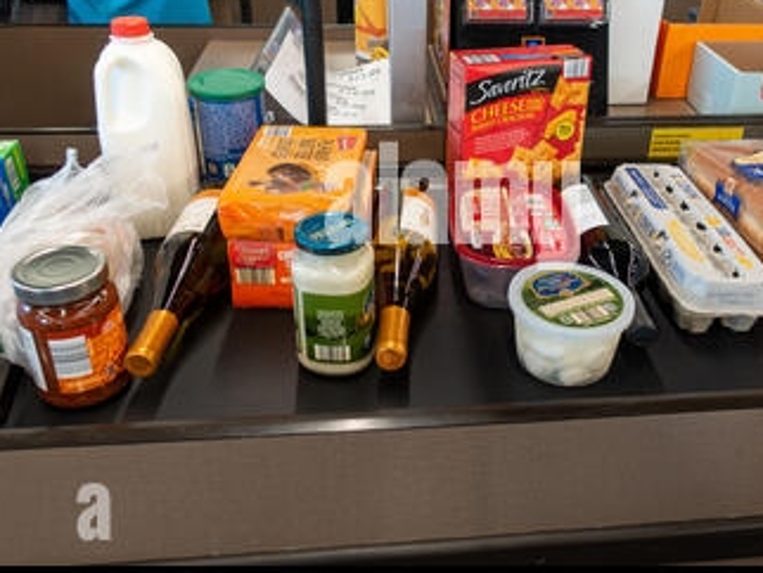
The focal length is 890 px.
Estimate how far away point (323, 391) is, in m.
0.867
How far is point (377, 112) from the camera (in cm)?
122.4
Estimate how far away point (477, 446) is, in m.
0.871
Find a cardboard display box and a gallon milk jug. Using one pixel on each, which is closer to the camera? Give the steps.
Cardboard display box: at (636, 5), depth ≈ 131.6 cm
Gallon milk jug: at (148, 117), depth ≈ 99.4 cm
Comparison: 99.4 < 131.6
Answer: gallon milk jug
